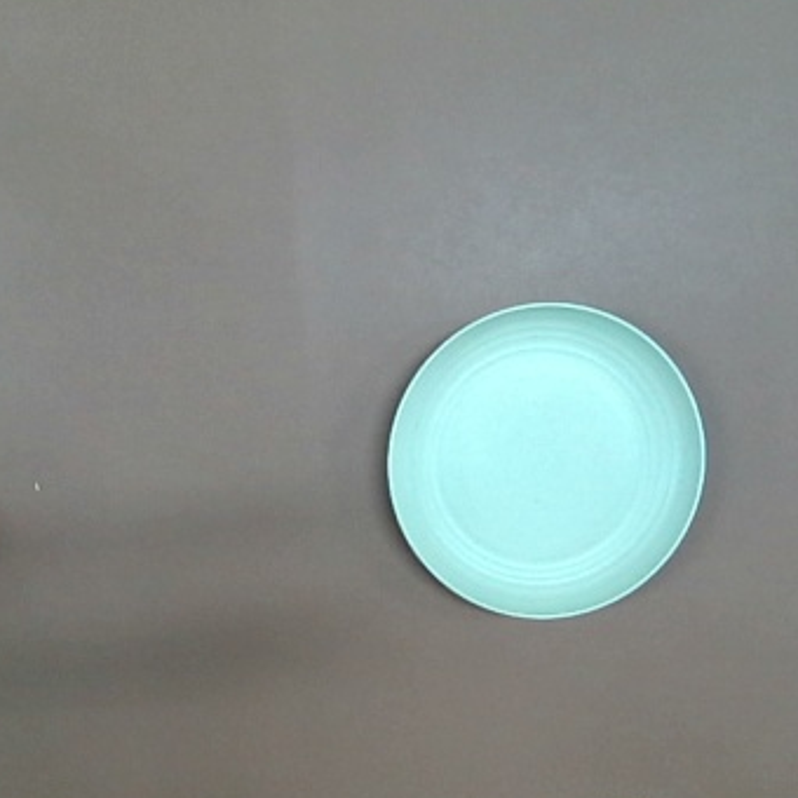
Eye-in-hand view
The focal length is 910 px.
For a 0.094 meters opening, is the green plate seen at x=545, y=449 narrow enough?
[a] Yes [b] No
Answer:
b
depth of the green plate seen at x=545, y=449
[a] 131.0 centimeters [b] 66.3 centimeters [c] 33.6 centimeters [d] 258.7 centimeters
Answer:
b
